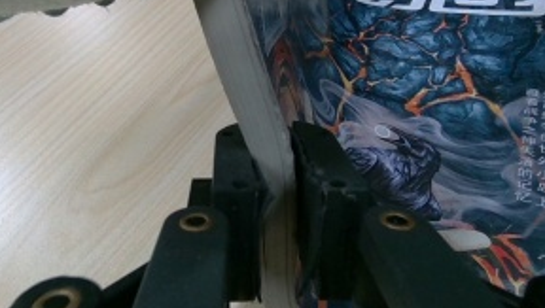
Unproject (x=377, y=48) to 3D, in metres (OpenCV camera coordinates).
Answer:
(0.057, -0.059, 0.228)

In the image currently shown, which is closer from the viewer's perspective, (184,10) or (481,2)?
(481,2)

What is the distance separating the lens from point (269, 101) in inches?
3.42

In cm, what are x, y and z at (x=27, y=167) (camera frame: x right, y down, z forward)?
(-13.9, 0.8, 22.3)

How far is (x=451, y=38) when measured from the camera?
226 mm

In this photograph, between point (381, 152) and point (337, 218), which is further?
point (381, 152)

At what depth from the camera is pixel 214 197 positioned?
77 mm

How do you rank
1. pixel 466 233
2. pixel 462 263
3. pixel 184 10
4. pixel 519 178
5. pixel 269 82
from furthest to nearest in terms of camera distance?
pixel 184 10, pixel 519 178, pixel 466 233, pixel 269 82, pixel 462 263

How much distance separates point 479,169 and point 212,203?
0.137m

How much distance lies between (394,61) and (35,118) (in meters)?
0.221

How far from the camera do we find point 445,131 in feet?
0.617

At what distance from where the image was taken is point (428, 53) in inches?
8.71

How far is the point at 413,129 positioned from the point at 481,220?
0.051 metres

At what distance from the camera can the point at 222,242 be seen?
6.6 centimetres

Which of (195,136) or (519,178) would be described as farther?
(195,136)

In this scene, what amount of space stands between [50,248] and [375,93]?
17.3cm

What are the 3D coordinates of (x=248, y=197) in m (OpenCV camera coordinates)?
(-0.005, 0.008, 0.077)

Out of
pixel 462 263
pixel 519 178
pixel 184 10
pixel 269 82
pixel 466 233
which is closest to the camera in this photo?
pixel 462 263

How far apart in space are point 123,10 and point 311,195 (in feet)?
0.993

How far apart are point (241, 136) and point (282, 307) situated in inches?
1.60

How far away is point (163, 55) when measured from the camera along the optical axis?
0.272 meters

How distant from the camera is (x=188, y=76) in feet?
0.832

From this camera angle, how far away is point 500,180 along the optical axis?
0.172 metres
